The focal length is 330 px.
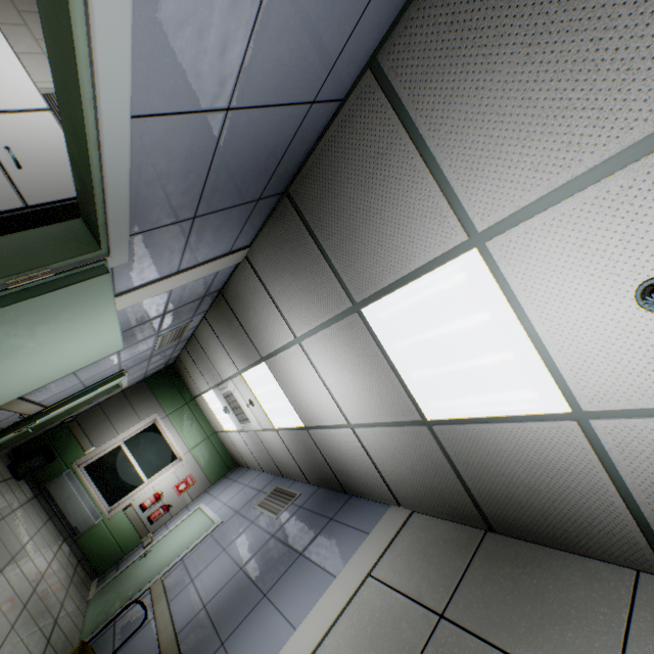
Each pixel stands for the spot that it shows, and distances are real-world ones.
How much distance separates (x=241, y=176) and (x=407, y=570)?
3110 mm

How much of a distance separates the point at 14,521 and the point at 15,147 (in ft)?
18.6

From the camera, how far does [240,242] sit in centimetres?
288

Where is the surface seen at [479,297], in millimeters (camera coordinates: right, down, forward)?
(792, -151, 1694)

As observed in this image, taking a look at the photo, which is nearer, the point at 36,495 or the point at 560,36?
the point at 560,36

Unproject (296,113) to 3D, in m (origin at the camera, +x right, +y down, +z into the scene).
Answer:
(-0.15, -1.06, 1.63)

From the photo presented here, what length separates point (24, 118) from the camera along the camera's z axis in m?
1.97

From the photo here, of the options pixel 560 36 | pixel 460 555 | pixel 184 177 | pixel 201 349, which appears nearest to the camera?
pixel 560 36

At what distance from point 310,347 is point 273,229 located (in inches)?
44.4

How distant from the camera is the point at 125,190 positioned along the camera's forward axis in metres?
1.39

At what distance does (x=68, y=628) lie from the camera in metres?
4.44

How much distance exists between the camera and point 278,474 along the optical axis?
591cm

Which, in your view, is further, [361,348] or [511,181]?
[361,348]

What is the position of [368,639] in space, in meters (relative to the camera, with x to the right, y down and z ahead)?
(0.29, 2.17, 2.27)

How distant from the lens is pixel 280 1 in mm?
1043

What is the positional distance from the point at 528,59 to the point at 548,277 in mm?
819

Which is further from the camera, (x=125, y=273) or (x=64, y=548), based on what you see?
(x=64, y=548)

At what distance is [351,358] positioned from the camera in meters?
2.73

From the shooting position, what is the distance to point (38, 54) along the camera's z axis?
2523 millimetres

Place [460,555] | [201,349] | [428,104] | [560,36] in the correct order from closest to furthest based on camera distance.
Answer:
[560,36], [428,104], [460,555], [201,349]

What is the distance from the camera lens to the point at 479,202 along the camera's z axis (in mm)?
1487

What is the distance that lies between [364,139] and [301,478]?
477 cm

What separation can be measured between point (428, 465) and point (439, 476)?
0.11m
